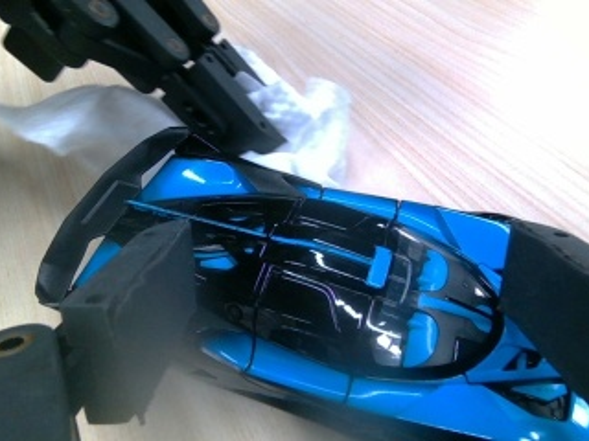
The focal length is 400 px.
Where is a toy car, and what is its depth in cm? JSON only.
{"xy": [348, 322], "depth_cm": 9.7}
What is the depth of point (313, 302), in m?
0.100
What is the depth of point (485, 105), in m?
0.188
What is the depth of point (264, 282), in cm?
10.4
